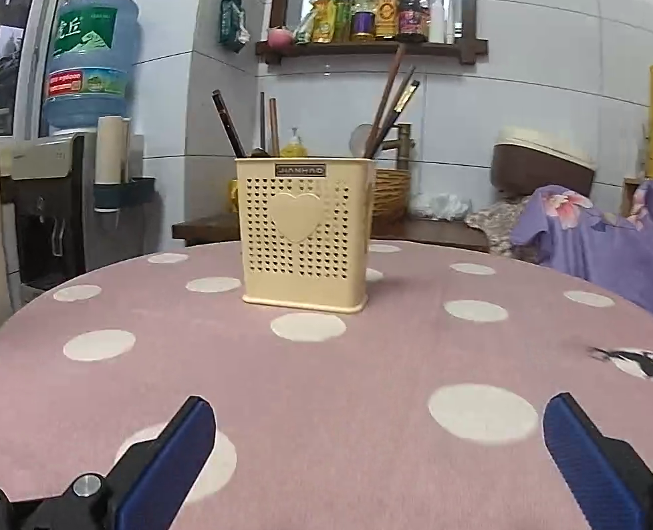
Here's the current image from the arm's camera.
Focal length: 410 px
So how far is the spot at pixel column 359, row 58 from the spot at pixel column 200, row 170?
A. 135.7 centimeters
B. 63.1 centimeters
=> B. 63.1 centimeters
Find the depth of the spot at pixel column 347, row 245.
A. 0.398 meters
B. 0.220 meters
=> A. 0.398 meters
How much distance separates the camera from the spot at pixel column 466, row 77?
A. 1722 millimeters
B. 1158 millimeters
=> B. 1158 millimeters
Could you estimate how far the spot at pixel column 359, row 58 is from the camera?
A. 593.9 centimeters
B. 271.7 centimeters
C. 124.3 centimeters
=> C. 124.3 centimeters
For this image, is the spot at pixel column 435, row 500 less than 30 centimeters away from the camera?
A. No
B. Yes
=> B. Yes
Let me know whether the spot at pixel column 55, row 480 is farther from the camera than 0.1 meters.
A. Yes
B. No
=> A. Yes
